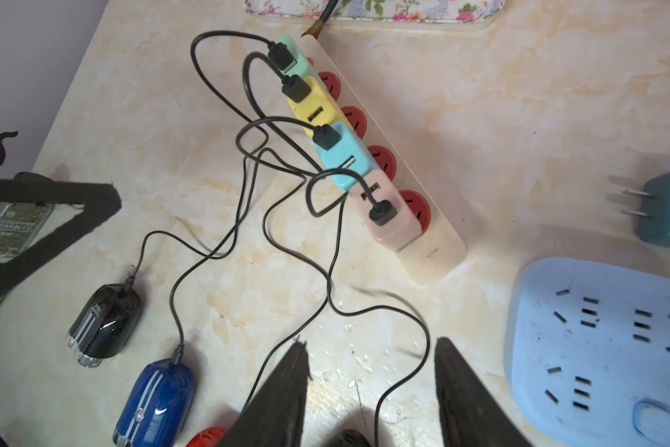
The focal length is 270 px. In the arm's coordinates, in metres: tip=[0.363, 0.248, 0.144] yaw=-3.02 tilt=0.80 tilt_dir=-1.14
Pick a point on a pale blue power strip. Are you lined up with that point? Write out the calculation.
Pale blue power strip: at (616, 347)
Going straight down, the gripper lands at: (420, 319)
Offset right in the image ≈ 0.113 m
Offset up in the image ≈ -0.007 m
Image right, in the arm's axes = (cos(yaw), sin(yaw)) = (cos(-3.02), sin(-3.02)) = (-0.993, -0.121)
Image up, in the arm's axes = (-sin(yaw), cos(yaw)) = (0.121, -0.993)
Move = offset right × image right + offset up × image up = 0.113 × (-0.993, -0.121) + (-0.007) × (0.121, -0.993) = (-0.113, -0.007) m
Target = tip + move = (0.363, 0.248) + (-0.113, -0.007) = (0.250, 0.241) m
Distance to move = √((-0.113)² + (-0.007)²) = 0.113 m
Lined up (within 0.02 m)? 0.113 ≥ 0.02, so no
